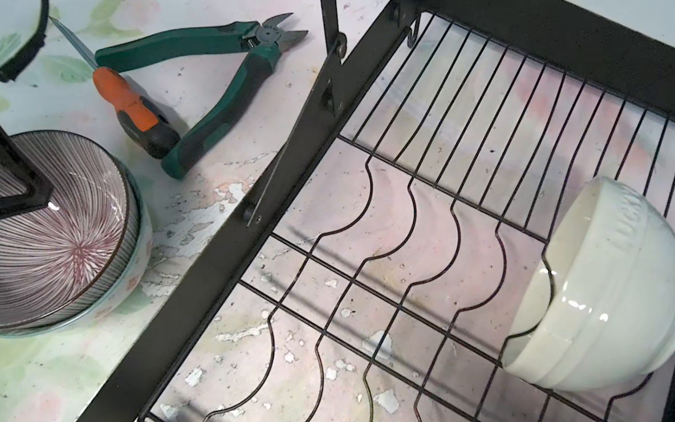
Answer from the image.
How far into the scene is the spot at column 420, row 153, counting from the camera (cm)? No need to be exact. 32 centimetres.
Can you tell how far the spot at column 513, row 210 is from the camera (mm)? 290 millimetres.
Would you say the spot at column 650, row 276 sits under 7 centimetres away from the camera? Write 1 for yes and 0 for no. 0
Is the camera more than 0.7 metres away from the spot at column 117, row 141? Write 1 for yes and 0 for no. 0
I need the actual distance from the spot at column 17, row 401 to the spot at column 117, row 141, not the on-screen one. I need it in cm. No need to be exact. 19 centimetres.
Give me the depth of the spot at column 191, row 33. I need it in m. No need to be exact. 0.37 metres.
